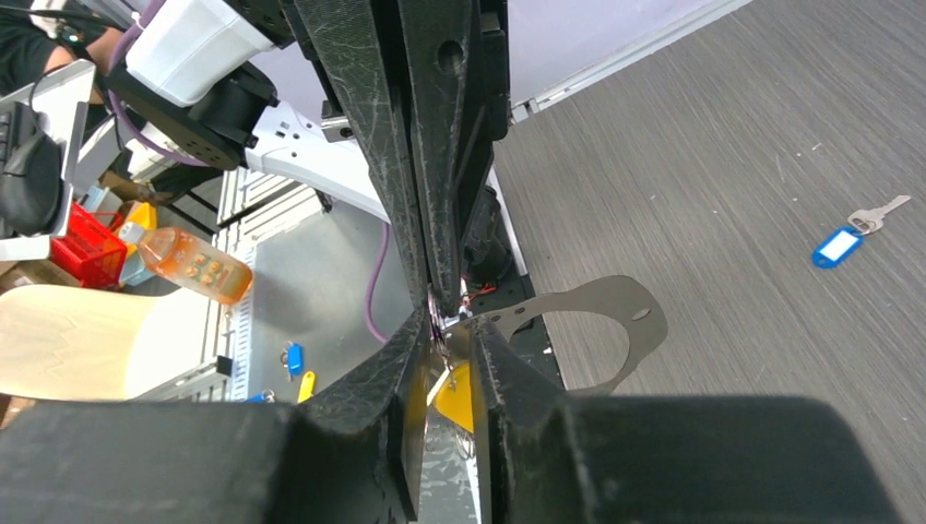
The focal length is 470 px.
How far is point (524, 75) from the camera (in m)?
0.732
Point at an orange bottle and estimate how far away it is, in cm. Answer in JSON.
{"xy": [181, 259], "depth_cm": 70.8}
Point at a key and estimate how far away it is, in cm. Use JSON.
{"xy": [866, 218], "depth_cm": 43.9}
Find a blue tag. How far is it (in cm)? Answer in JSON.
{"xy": [843, 240], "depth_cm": 43.7}
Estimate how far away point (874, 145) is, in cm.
46.5
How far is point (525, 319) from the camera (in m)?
0.549
